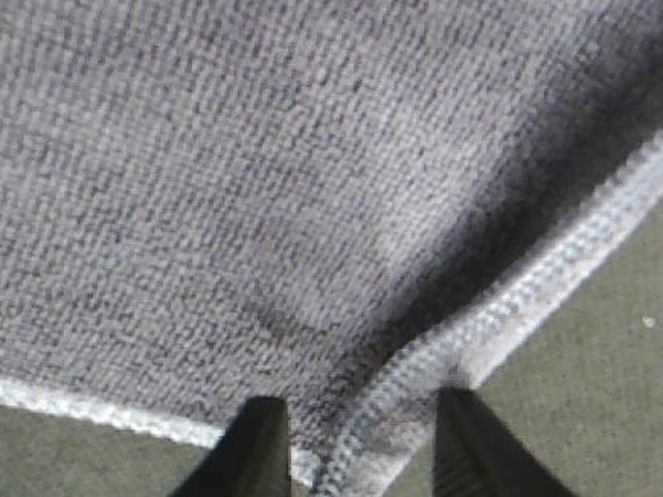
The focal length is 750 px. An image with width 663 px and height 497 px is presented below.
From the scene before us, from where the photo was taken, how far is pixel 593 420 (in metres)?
0.15

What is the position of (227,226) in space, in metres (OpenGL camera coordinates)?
(-0.015, 0.003, -0.110)

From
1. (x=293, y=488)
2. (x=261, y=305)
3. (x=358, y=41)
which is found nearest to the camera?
(x=358, y=41)

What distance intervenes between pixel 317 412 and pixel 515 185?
0.180 ft

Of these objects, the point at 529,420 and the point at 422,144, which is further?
the point at 529,420

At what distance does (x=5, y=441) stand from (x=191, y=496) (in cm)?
5.9

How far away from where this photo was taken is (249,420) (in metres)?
0.11

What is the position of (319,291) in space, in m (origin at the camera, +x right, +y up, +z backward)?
(-0.002, -0.007, -0.121)

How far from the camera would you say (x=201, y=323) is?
0.396 ft

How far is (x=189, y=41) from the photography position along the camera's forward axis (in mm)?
94

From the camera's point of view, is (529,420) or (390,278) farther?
(529,420)

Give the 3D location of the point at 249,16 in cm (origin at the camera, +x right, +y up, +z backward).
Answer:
(-1.0, 2.8, -9.3)

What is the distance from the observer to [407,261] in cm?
12.0

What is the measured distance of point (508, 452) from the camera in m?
0.10

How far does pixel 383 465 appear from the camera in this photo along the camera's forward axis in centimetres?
13.7

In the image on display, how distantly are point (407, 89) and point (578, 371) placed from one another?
72 millimetres

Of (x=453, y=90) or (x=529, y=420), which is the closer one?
(x=453, y=90)

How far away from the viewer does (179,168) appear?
10.4 cm

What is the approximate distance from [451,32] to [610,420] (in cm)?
9.4

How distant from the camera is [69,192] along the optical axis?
10.3cm

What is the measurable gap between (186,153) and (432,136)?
0.113 feet

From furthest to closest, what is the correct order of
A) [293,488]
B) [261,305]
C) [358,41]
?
[293,488], [261,305], [358,41]

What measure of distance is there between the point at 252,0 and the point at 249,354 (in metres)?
0.06
